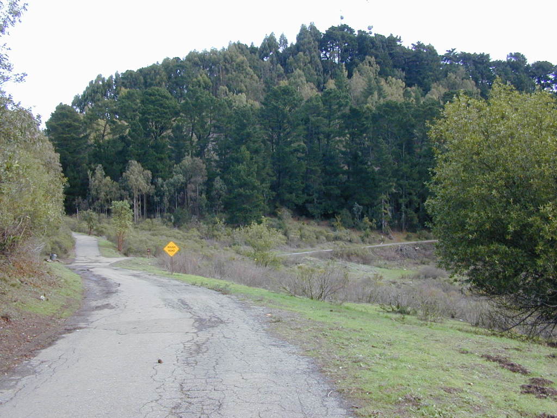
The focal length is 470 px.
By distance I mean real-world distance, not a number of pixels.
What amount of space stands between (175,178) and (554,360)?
6047cm

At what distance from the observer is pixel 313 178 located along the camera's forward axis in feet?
245

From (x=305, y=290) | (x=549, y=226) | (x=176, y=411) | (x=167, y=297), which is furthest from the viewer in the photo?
(x=305, y=290)

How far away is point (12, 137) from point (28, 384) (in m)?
7.25

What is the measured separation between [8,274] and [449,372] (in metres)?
13.9

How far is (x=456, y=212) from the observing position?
14641 mm

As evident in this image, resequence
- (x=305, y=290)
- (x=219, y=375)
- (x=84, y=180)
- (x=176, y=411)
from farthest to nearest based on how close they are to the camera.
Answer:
(x=84, y=180)
(x=305, y=290)
(x=219, y=375)
(x=176, y=411)

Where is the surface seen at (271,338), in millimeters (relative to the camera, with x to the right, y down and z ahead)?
(-150, 2648, 9586)

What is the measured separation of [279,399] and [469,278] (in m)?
11.4

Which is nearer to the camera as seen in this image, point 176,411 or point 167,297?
point 176,411

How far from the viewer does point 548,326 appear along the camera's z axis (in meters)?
14.6

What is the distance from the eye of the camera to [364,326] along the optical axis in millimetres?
12031

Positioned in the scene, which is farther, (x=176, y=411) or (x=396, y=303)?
(x=396, y=303)

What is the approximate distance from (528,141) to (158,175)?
197 feet

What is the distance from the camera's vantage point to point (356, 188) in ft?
243

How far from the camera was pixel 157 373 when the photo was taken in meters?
7.06

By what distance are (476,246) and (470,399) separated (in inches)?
353

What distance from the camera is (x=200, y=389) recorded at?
6.24 metres

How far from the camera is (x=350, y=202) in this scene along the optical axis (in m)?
75.0

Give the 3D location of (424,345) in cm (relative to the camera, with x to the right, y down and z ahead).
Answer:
(301, 282, 971)

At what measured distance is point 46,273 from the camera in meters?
18.8

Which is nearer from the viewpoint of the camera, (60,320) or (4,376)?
(4,376)

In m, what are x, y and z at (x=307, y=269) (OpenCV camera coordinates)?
(1.78, 3.72, 28.78)
